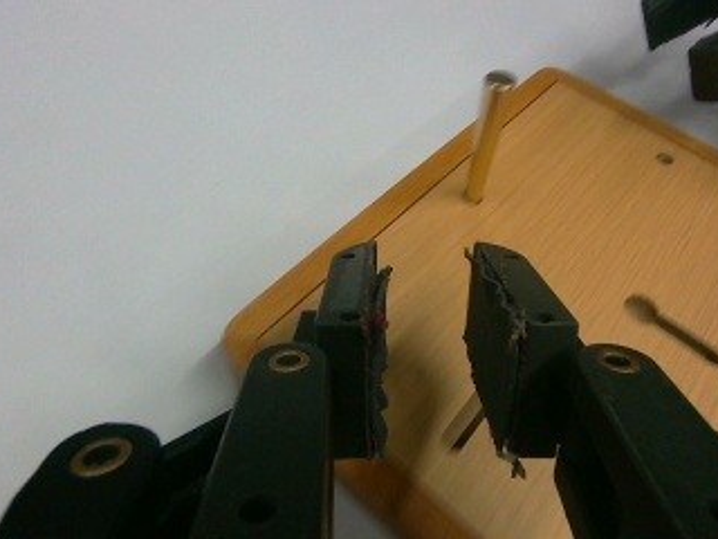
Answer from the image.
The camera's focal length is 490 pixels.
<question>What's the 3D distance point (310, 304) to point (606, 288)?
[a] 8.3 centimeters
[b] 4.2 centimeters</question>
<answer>a</answer>
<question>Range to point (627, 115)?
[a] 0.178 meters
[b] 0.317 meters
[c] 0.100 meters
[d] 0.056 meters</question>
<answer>a</answer>
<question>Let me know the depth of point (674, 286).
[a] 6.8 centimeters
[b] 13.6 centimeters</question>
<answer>b</answer>
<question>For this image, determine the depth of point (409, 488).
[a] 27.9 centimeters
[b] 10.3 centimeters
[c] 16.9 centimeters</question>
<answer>b</answer>
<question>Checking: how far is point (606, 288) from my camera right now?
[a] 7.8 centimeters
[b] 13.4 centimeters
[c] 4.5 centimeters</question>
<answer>b</answer>
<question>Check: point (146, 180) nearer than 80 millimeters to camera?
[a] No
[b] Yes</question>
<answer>a</answer>
